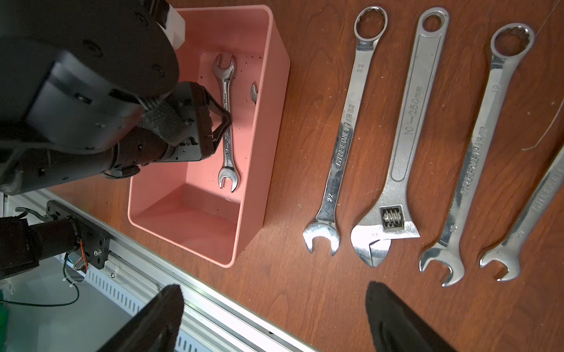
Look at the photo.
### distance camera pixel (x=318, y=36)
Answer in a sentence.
Looking through the camera, pixel (x=318, y=36) is about 251 mm away.

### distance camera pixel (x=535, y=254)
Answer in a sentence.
Looking through the camera, pixel (x=535, y=254) is about 202 mm away.

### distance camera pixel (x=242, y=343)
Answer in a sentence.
Looking through the camera, pixel (x=242, y=343) is about 328 mm away.

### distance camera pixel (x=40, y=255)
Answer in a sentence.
Looking through the camera, pixel (x=40, y=255) is about 394 mm away.

